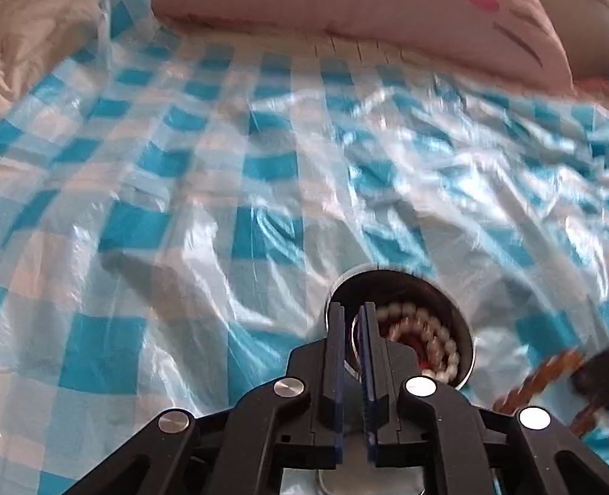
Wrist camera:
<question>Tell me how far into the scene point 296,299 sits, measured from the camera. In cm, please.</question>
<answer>Approximately 25.6 cm</answer>
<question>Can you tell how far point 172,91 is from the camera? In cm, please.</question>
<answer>Approximately 48.1 cm</answer>
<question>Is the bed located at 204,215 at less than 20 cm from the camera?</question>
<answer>No</answer>
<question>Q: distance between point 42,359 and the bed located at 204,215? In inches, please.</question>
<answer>Approximately 6.6 in</answer>
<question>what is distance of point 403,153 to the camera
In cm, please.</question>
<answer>Approximately 44.1 cm</answer>
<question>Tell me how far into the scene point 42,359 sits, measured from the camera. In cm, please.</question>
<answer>Approximately 18.2 cm</answer>
